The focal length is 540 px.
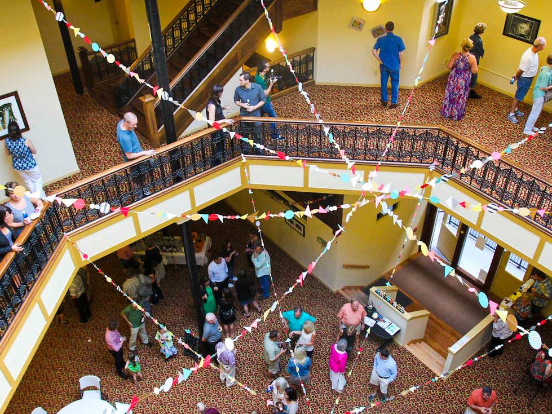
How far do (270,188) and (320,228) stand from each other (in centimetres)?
259

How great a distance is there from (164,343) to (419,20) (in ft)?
24.5

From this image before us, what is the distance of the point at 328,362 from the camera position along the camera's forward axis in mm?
10029

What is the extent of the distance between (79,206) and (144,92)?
3930 millimetres

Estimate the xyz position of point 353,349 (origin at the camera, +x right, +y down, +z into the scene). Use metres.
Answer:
(1.45, 2.67, 10.14)

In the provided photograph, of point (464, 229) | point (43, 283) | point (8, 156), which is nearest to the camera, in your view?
point (43, 283)

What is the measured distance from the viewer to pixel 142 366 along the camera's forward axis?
9.76 metres

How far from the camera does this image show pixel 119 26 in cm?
1233

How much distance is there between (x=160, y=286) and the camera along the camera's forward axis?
451 inches

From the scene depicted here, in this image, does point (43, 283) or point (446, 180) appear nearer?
point (43, 283)

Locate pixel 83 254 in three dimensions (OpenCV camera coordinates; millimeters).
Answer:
(-2665, 657, 7446)

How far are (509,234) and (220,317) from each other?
214 inches

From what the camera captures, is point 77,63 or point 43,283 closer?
point 43,283

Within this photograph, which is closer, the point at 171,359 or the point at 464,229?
the point at 171,359

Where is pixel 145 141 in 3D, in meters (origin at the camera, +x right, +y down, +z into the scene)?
(-2.20, -1.10, 9.10)

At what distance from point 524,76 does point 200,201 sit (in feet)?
18.5

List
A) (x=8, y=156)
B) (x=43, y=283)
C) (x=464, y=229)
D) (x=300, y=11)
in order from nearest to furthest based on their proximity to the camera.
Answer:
(x=43, y=283), (x=8, y=156), (x=300, y=11), (x=464, y=229)

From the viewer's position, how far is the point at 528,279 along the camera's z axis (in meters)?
10.4

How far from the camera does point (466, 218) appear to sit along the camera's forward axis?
26.6 feet

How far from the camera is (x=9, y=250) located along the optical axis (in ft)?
19.6

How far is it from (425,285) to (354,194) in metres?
3.66

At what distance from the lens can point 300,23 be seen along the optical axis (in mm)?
10420

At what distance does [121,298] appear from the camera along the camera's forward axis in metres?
11.0
